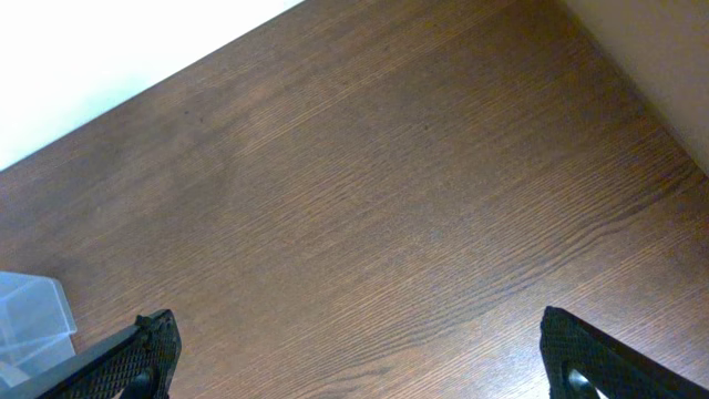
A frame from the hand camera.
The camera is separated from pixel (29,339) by 14.9 in.
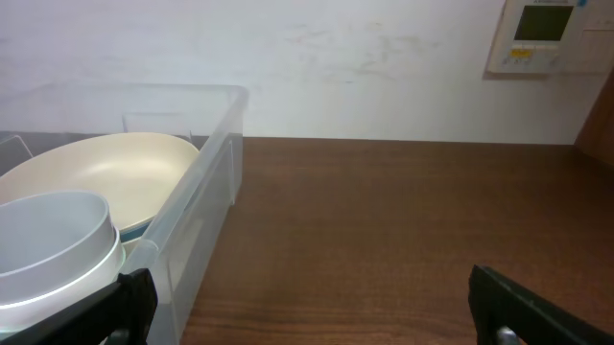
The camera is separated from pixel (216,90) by 17.0 in.
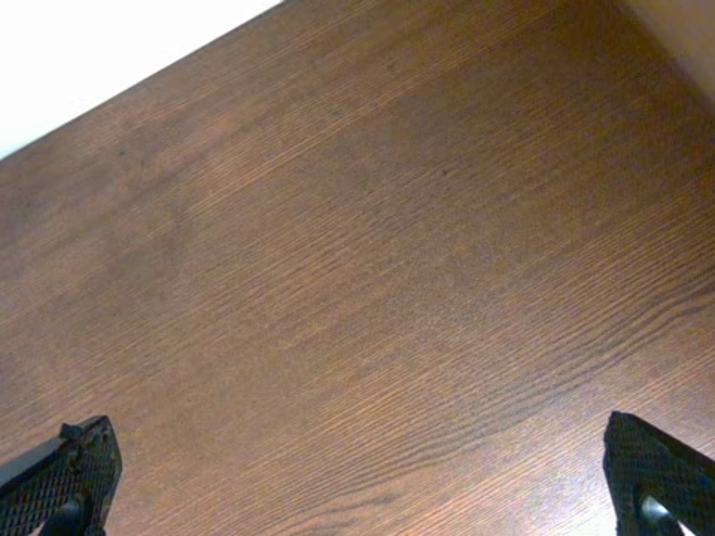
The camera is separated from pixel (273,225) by 15.9 in.
